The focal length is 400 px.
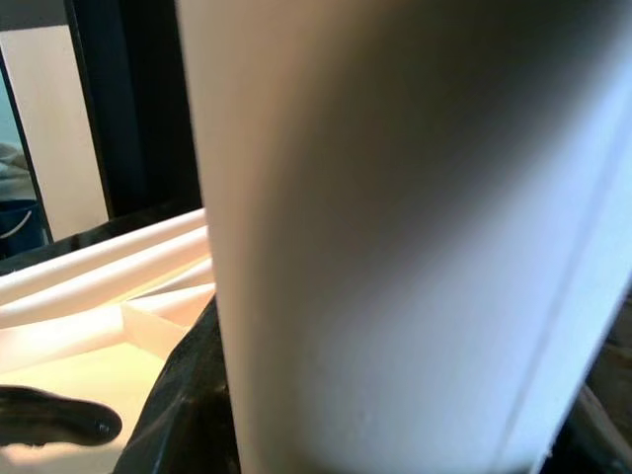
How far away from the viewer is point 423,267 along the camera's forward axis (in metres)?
0.048

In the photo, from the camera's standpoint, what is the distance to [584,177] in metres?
0.045

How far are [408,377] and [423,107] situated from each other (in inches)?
1.39

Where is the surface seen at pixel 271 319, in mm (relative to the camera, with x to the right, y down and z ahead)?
(-6, 12, 54)

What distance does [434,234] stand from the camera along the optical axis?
0.047m

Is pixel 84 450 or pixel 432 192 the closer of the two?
pixel 432 192

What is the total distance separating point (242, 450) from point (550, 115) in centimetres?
6.4

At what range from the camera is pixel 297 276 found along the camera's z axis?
5.1 cm

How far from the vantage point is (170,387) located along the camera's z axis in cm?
6.3

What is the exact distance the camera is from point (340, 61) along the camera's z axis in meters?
0.041

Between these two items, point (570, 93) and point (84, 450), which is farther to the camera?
point (84, 450)

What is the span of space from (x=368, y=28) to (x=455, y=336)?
0.038 metres

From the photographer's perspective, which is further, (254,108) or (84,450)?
(84,450)

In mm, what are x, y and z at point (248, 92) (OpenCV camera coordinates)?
(-8, -16, 45)

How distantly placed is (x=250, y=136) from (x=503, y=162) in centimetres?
2.9

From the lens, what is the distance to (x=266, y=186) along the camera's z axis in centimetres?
4.8

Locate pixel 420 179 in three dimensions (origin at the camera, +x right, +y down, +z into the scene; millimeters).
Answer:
(12, -6, 44)

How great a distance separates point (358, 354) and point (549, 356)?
0.027 meters

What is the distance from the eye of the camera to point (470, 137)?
0.138ft

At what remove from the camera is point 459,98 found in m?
0.041
